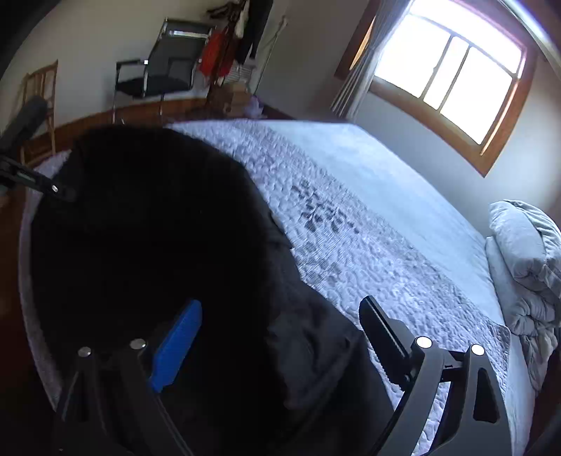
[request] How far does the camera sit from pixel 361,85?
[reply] Approximately 1498 mm
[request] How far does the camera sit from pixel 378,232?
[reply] Approximately 533 mm
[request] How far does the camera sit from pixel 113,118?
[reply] Approximately 1244 mm
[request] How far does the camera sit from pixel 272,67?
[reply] Approximately 1969 mm
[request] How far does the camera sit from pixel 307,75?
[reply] Approximately 1855 mm
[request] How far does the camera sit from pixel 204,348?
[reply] Approximately 185 mm
